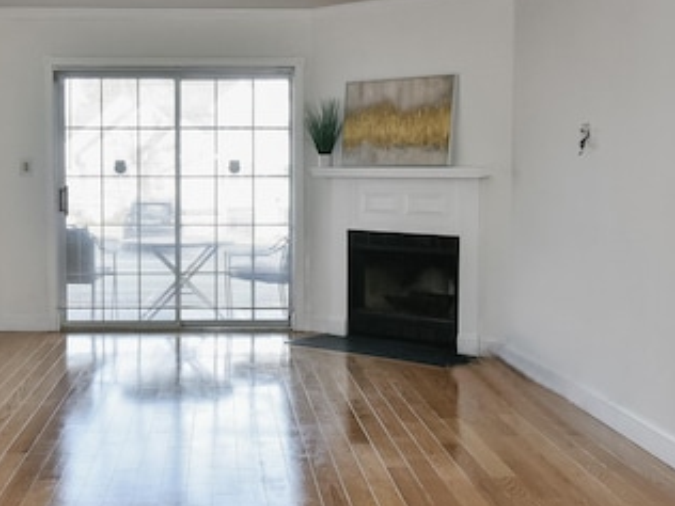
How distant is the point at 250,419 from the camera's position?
481 cm

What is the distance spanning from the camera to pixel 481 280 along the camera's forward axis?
6643 millimetres

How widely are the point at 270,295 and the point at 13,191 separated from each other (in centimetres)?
215

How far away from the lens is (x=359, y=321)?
23.5ft

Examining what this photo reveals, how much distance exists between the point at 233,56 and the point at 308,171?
1053 millimetres

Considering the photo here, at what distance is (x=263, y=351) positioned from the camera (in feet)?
21.7

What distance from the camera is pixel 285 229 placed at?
293 inches

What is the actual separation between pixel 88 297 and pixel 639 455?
4463 mm

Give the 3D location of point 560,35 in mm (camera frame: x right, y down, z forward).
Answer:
(1253, -1236, 5553)

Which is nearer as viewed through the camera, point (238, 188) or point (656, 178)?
point (656, 178)

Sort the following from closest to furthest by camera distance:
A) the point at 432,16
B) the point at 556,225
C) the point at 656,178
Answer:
the point at 656,178
the point at 556,225
the point at 432,16

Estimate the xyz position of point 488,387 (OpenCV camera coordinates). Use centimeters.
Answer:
(86, 77, 567)

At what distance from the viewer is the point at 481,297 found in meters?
6.66

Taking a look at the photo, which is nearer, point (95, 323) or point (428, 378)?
point (428, 378)

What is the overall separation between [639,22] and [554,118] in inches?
46.6

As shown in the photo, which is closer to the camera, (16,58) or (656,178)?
(656,178)

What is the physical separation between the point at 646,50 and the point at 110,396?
325 cm

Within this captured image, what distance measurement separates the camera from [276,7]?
711cm

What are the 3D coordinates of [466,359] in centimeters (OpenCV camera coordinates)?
(84, 70, 646)

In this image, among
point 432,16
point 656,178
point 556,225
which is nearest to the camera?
point 656,178

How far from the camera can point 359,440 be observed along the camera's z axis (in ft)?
14.7

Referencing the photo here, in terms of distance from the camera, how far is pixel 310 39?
23.9 feet

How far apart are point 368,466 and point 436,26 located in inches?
142
